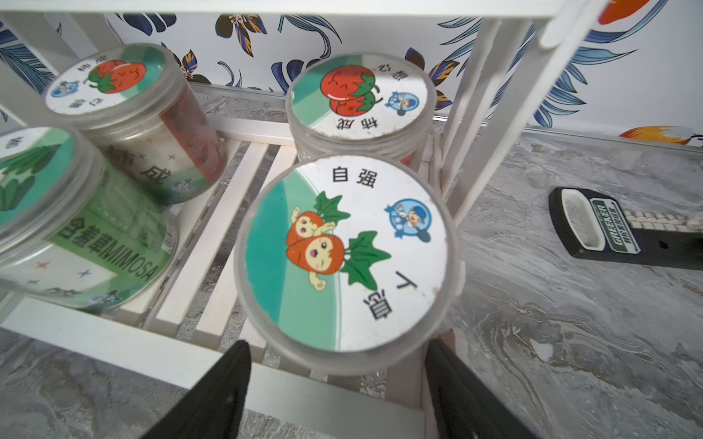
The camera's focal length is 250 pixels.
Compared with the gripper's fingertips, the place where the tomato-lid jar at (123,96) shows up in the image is higher.
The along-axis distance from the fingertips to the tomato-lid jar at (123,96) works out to 0.101 m.
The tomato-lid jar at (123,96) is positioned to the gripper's left.
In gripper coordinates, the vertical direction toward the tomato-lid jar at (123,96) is up.
